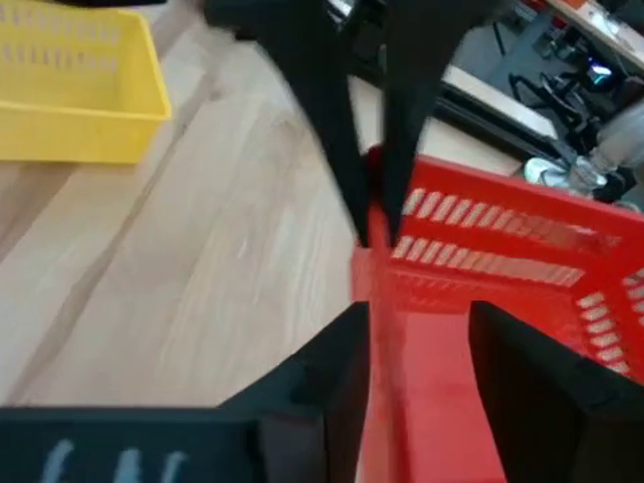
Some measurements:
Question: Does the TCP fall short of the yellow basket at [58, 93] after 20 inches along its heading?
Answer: No

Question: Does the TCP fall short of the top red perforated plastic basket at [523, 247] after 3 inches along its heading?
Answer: Yes

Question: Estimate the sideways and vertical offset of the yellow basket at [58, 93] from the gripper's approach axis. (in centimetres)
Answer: 24.5 centimetres to the left, 5.0 centimetres up

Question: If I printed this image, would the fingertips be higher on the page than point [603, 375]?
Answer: Yes

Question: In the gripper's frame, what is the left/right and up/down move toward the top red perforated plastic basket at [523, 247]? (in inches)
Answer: 2.6 inches to the right, 0.9 inches down

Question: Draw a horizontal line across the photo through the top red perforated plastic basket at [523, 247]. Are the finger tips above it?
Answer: No

